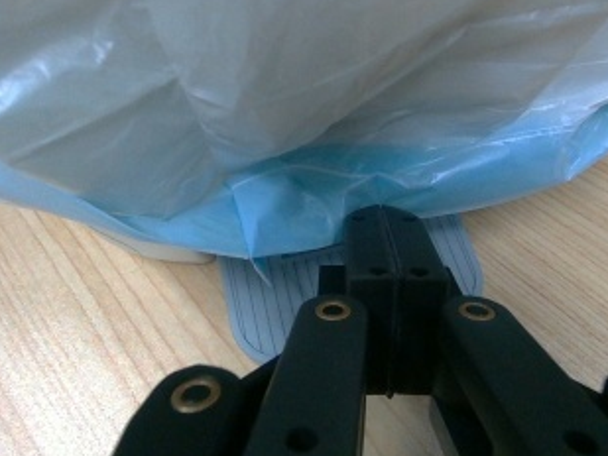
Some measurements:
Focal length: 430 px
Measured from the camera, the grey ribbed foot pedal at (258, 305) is 10.2 cm away.
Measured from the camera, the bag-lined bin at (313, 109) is 5.9 cm away.
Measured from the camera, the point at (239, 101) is 5.4 cm away.
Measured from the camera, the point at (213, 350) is 11.5 cm away.
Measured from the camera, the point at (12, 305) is 12.6 cm away.
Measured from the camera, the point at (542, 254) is 12.6 cm away.
